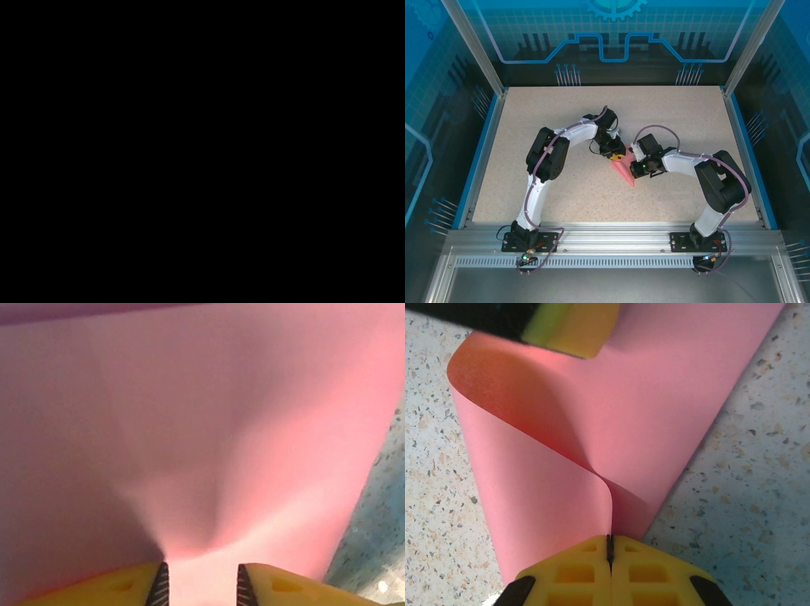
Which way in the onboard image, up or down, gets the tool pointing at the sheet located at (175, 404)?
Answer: up
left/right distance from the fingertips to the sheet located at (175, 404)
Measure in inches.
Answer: left by 0.2
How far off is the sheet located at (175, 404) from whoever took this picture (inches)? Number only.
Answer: 2.8
